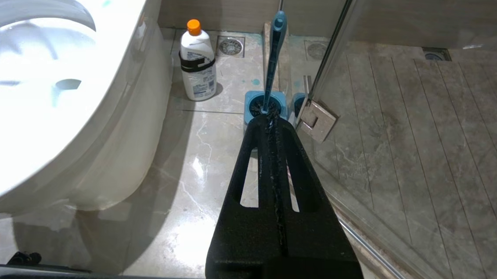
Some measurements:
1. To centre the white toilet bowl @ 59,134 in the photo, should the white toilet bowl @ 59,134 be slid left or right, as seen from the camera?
Right.
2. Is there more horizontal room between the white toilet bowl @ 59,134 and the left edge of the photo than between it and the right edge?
No.
